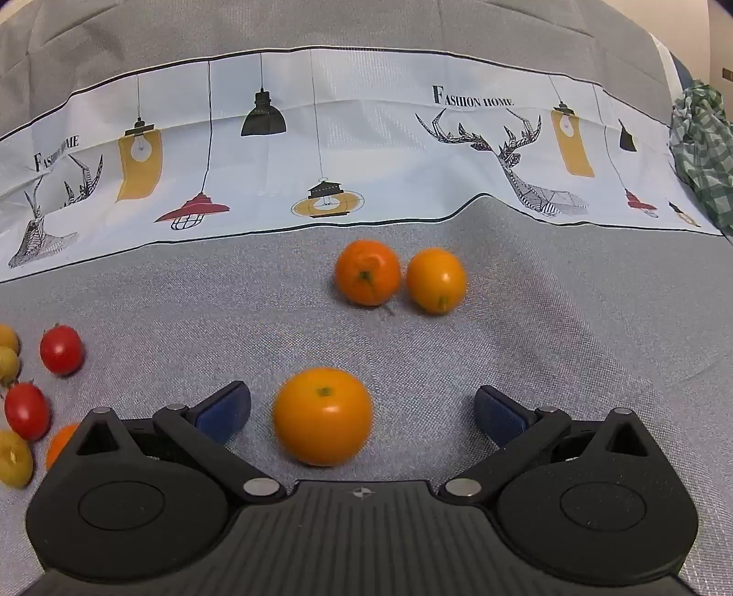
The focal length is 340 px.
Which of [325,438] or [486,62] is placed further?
[486,62]

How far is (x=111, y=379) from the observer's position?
0.489 feet

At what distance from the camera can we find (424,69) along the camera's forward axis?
0.393 m

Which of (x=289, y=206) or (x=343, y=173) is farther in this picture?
(x=343, y=173)

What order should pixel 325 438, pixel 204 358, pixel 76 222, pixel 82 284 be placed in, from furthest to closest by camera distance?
pixel 76 222 > pixel 82 284 > pixel 204 358 > pixel 325 438

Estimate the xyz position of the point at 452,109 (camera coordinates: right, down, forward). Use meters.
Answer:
(0.126, -0.277, 0.413)

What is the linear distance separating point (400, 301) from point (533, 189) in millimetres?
278

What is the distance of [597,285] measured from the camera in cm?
20.8

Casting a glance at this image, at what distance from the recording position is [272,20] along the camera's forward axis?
0.325m

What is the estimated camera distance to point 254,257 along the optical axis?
0.790 ft

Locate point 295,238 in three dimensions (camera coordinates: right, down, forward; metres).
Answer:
(-0.053, -0.054, 0.261)

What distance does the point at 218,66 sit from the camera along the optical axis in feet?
1.090

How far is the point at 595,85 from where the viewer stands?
1.355 ft

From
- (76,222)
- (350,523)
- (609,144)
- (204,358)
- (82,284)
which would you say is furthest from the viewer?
(609,144)

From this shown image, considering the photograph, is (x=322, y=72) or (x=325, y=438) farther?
(x=322, y=72)

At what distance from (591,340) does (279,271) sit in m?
0.198

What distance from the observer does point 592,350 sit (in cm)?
15.3

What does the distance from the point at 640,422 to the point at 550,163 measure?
0.440 metres

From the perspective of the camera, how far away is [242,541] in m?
0.042

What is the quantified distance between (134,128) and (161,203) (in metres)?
0.136

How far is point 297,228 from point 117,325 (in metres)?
0.159

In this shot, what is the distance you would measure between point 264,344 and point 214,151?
0.318 meters

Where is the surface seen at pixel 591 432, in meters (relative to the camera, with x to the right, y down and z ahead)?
(0.063, 0.034, 0.075)
